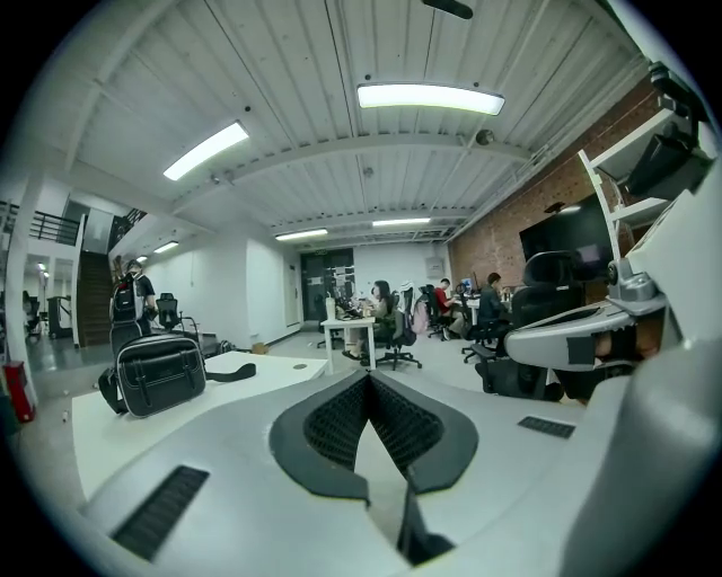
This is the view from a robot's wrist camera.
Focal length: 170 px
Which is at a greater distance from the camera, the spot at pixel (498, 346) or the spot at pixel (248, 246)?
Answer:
the spot at pixel (248, 246)
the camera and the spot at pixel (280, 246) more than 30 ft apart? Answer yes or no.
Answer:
no
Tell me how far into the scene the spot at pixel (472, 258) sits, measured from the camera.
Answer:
11.4 ft
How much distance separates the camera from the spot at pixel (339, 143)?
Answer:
5.0 ft
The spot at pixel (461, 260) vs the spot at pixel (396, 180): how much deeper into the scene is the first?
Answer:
5.1 ft
